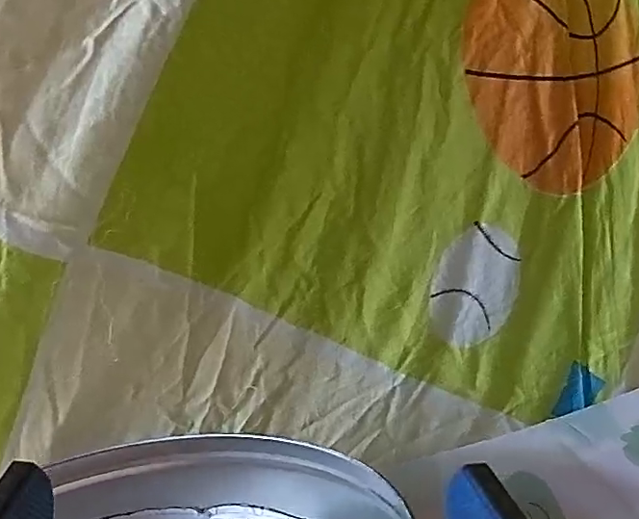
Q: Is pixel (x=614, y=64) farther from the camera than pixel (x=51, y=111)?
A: yes
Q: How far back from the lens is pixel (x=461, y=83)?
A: 321 millimeters from the camera.
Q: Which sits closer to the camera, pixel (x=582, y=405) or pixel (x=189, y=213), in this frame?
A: Closer: pixel (x=189, y=213)
